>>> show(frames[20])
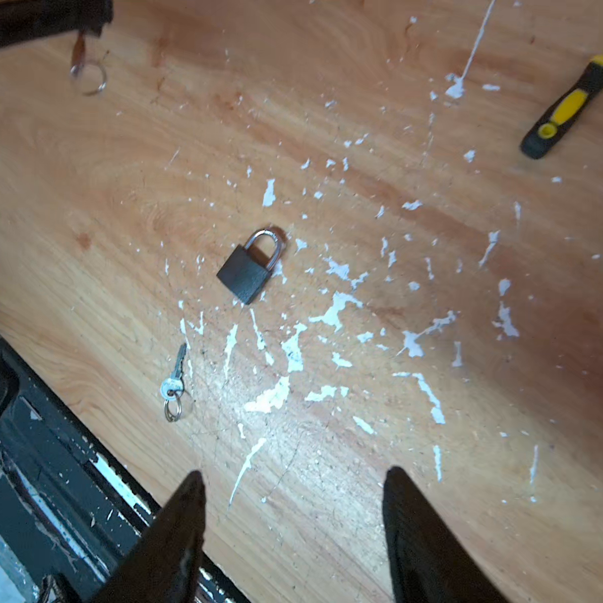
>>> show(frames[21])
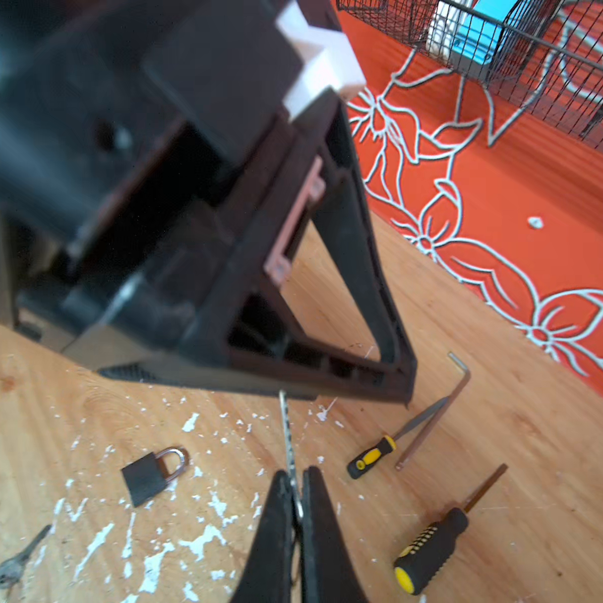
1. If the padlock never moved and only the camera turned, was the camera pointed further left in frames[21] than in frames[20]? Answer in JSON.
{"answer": "no"}
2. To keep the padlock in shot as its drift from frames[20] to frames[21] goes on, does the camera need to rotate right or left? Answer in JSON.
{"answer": "left"}
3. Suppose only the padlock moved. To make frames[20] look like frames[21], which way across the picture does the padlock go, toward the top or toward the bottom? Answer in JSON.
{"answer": "toward the bottom"}
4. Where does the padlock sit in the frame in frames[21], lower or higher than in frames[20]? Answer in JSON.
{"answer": "lower"}
